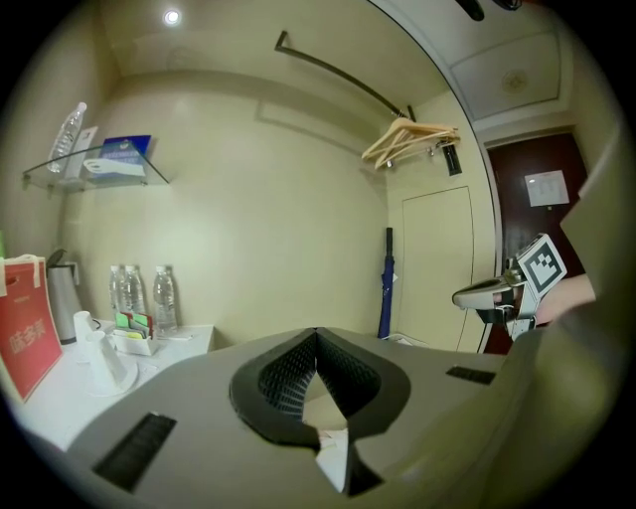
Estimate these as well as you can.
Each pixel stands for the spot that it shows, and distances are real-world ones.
**Please estimate how far the spot at pixel (272, 133) lies from the spot at pixel (423, 312).**
about 1130 mm

**How far is the spot at pixel (447, 287) from where the picture was taken?**
about 578 mm

**Tell me how far into the scene the spot at pixel (372, 150) sits, measured from the camera.**
about 649 mm

**What's the 3D distance the spot at pixel (262, 191) to the spot at pixel (372, 150)?**
about 578 mm

**How far is the spot at pixel (423, 312) from me, looking through this camera?**
about 672 mm

**Which sits closer to the camera, the spot at pixel (262, 191) or the spot at pixel (415, 170), in this frame?**
the spot at pixel (262, 191)

